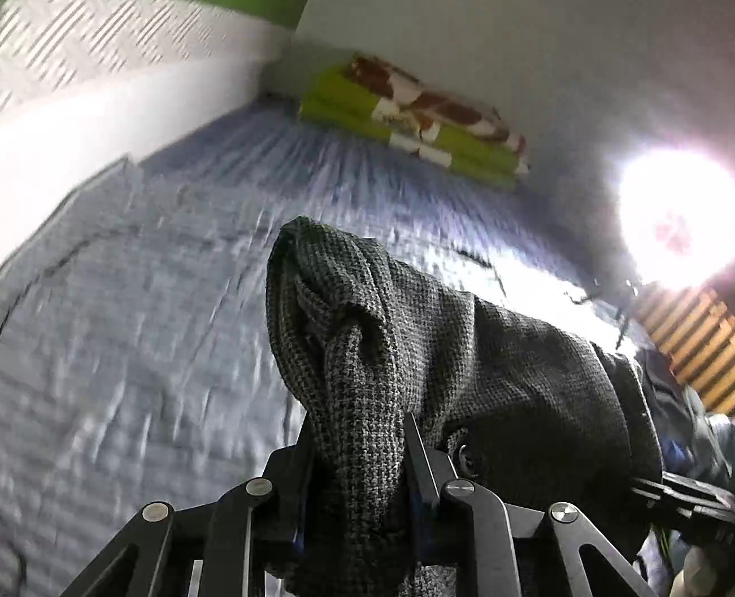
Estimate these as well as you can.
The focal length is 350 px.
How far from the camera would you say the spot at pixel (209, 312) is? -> ~35.4 cm
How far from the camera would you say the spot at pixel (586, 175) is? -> ~121.8 cm
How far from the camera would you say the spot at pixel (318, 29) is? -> ~117.2 cm
